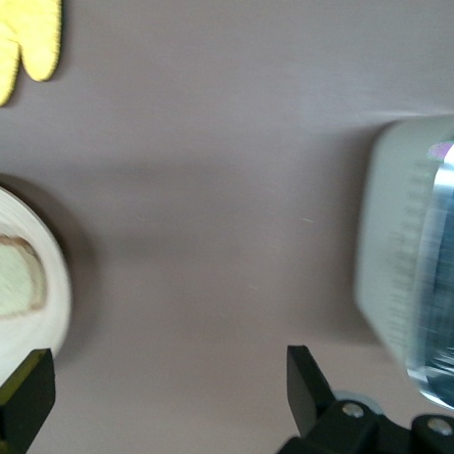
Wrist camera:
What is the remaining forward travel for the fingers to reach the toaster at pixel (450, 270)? Approx. 13.7 centimetres.
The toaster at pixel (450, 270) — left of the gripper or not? Nope
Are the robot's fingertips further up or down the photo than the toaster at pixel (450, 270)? Down.
